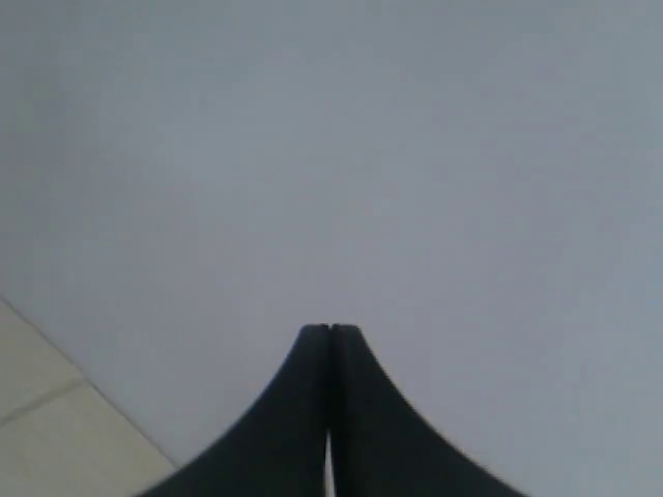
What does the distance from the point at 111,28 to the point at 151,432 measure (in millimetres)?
471

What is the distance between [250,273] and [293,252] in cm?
5.9

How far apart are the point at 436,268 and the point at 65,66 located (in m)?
0.449

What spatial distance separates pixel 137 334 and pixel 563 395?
1.532 ft

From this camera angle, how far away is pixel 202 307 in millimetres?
576

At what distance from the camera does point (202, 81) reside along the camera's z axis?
1.670ft

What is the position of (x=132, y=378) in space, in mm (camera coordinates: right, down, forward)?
(-243, 188, 633)

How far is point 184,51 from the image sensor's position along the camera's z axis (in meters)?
0.506

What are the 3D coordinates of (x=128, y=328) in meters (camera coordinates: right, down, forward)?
(-0.242, 0.124, 0.620)

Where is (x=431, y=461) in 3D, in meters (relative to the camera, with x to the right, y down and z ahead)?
(0.013, 0.031, 0.067)

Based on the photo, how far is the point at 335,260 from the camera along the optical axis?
50.6 centimetres

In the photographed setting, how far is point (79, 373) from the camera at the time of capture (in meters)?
0.675

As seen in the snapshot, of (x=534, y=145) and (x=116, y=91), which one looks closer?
(x=534, y=145)

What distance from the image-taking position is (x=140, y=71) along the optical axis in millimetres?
530

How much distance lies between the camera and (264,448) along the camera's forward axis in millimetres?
69

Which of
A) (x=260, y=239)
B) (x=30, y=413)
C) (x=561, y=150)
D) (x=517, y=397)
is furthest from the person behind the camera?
(x=30, y=413)

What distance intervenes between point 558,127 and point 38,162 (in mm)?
563

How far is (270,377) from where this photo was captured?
0.555 metres

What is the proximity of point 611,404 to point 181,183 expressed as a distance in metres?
0.460

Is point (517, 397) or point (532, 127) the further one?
point (517, 397)

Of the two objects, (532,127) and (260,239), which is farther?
(260,239)

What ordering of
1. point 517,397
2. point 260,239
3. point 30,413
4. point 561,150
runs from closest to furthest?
point 561,150
point 517,397
point 260,239
point 30,413

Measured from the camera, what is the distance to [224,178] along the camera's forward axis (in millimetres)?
531
